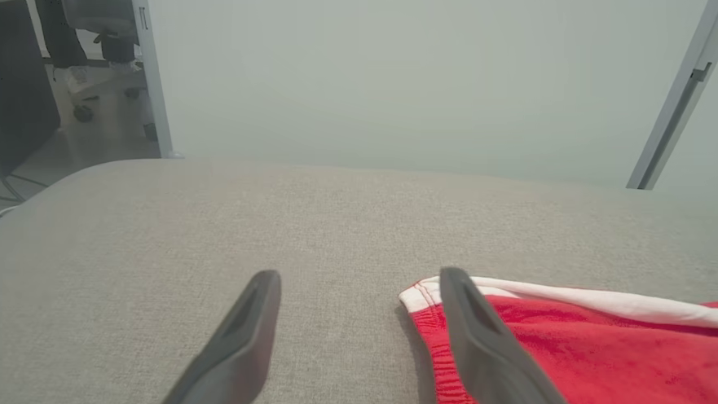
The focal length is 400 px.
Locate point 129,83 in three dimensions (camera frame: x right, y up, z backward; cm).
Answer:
(-117.5, 60.4, -211.9)

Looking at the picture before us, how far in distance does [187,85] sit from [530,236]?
682mm

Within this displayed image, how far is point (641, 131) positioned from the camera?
0.78m

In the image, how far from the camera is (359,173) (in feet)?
1.61

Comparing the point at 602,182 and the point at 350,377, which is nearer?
the point at 350,377

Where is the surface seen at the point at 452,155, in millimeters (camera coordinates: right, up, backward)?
(189, 94, -818)

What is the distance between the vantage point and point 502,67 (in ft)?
2.43

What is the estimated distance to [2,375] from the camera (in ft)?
0.71

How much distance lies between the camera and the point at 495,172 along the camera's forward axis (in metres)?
0.83

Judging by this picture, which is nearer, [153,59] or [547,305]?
[547,305]

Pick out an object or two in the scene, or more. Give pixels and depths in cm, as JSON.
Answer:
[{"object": "garment", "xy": [661, 397], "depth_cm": 18.1}]

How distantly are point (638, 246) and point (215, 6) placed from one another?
28.27 inches

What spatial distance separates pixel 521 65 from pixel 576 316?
2.014 feet

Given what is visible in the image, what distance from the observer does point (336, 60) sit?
0.75 m

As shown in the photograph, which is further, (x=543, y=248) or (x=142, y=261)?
(x=543, y=248)

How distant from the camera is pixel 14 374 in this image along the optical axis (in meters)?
0.22

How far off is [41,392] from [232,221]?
190 millimetres

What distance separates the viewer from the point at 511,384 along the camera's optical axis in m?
0.07
